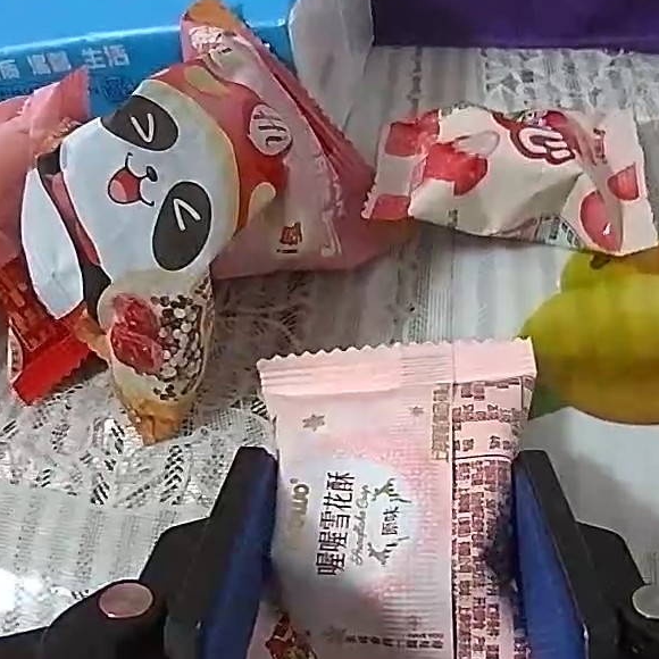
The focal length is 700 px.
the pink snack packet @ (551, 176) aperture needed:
3.0 cm
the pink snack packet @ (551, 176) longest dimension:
6.8 cm
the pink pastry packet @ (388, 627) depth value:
10.1 cm
